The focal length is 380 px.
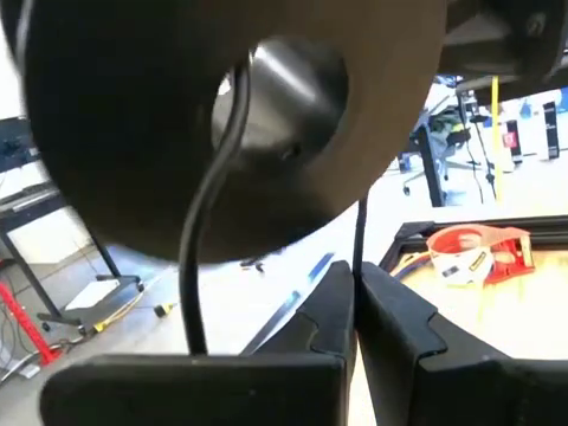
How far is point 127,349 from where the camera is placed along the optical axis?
207.0cm

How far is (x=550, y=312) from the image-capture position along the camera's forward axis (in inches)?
14.42

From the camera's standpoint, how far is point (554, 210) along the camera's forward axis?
1.607ft

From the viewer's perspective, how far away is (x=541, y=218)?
0.48 metres

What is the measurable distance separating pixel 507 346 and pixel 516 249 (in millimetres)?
145

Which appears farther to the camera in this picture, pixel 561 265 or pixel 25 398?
pixel 25 398

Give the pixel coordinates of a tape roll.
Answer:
[473, 251]

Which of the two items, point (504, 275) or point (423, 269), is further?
point (423, 269)

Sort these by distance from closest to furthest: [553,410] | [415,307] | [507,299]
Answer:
[553,410], [415,307], [507,299]

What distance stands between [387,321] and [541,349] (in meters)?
0.36

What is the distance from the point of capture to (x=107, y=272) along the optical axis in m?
2.98

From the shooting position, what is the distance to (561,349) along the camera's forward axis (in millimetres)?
328

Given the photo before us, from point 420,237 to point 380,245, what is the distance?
6.1 cm

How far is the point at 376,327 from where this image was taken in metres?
0.07

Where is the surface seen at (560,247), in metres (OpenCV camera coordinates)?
(0.338, 0.043, 0.443)

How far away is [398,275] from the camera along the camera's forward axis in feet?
1.65

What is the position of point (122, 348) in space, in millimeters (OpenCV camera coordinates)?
(-866, 730, 2099)

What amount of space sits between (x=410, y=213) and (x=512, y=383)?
0.62 m
